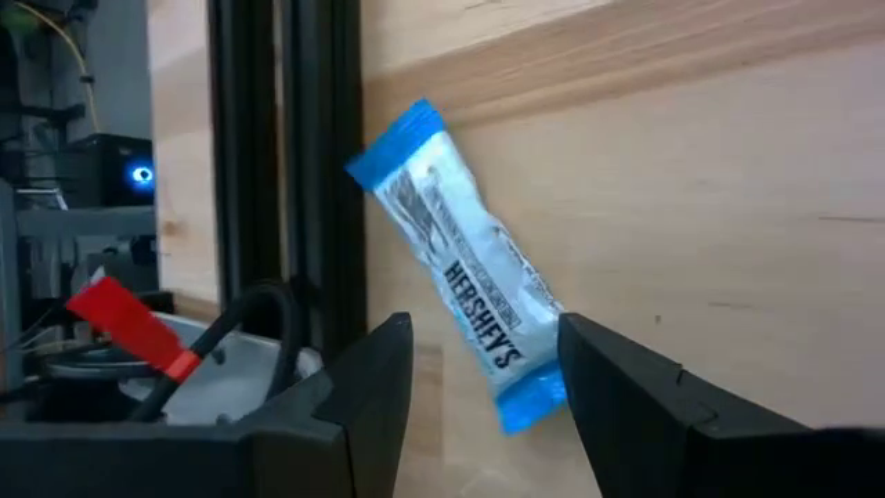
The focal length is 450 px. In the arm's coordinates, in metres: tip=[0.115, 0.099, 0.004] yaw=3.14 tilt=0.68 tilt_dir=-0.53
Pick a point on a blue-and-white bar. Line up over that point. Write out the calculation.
Blue-and-white bar: at (459, 288)
Where the gripper would land: (516, 321)
Error right in the image ≈ -0.019 m
Error up in the image ≈ 0.008 m
Image right, in the arm's axes = (cos(yaw), sin(yaw)) = (cos(3.14), sin(3.14)) = (-1.000, 0.002)
Image up, in the arm's axes = (-sin(yaw), cos(yaw)) = (-0.002, -1.000)
Move = error right · image right + error up · image up = -0.019 · (-1.000, 0.002) + 0.008 · (-0.002, -1.000) = (0.019, -0.008) m
Goal = tip + move = (0.115, 0.099) + (0.019, -0.008) = (0.134, 0.091) m
Distance to move = √(0.019² + (-0.008)²) = 0.021 m
Lined up already (within 0.02 m)? 0.021 ≥ 0.02, so no
